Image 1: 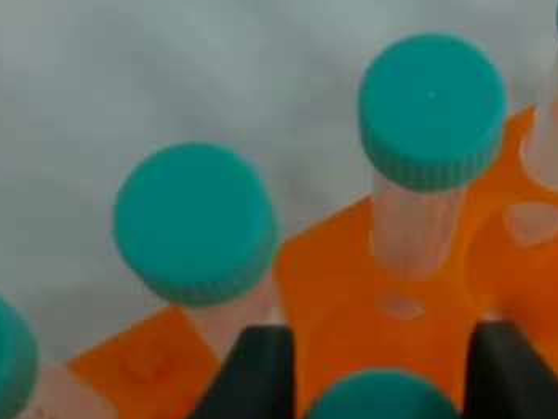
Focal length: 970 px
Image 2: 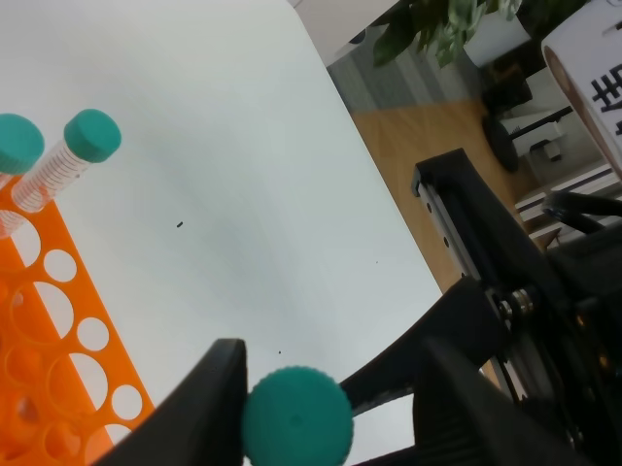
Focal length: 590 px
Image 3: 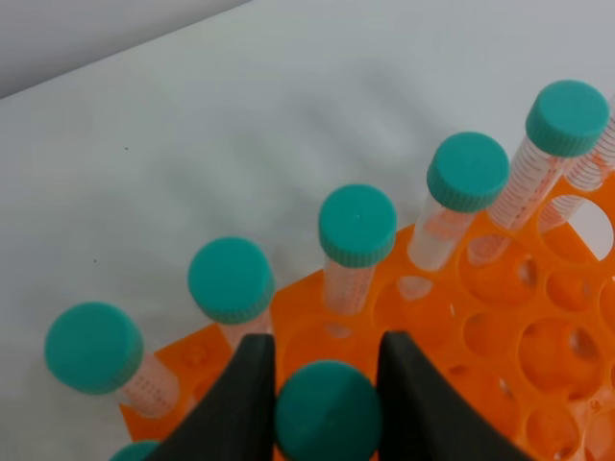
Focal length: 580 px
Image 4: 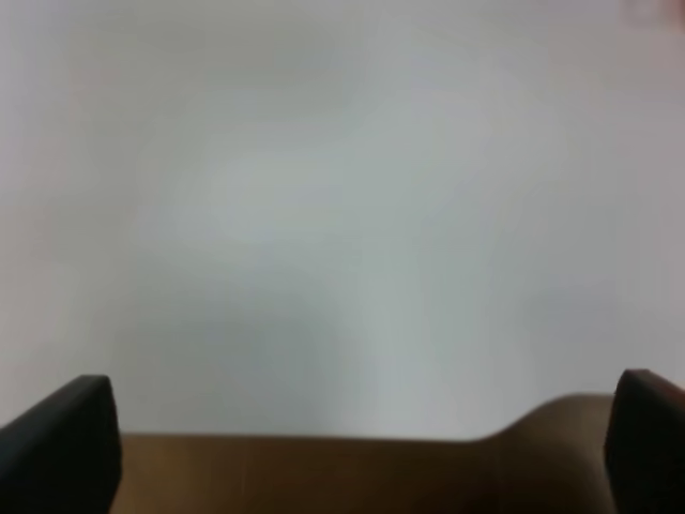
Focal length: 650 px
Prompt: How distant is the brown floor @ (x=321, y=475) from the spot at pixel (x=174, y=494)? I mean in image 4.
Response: It's about 2.9 in.

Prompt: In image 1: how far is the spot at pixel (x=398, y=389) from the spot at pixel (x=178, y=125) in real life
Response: I get 7.1 in.

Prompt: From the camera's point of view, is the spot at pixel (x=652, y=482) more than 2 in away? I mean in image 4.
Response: yes

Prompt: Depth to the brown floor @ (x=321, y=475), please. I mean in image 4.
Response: Somewhere near 13.1 in.

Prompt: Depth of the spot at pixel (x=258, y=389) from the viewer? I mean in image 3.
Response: Around 3.8 in.

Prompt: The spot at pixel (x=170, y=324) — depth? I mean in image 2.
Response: The camera is 14.7 in from the spot at pixel (x=170, y=324).

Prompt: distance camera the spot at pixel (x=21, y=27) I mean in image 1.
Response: Roughly 11.6 in from the viewpoint.

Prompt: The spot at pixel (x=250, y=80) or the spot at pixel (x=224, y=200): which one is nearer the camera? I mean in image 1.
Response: Looks like the spot at pixel (x=224, y=200).

